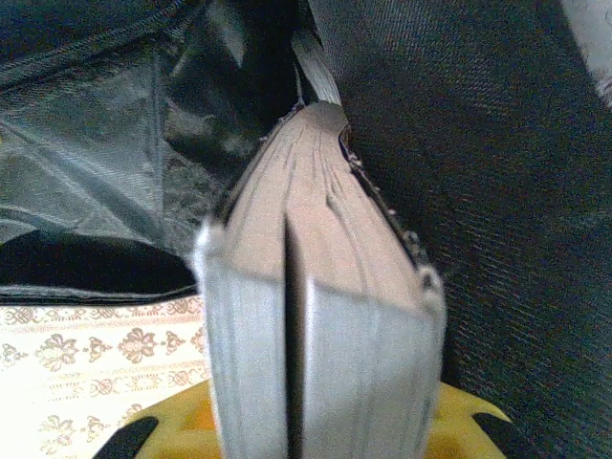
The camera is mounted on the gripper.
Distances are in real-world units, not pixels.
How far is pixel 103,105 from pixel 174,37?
approx 70 millimetres

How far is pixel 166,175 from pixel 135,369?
approx 583 millimetres

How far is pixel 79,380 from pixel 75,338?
approx 76 millimetres

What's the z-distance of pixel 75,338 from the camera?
678 millimetres or so.

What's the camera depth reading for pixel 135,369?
Depth: 703 millimetres.

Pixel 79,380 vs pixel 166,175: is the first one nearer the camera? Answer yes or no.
no

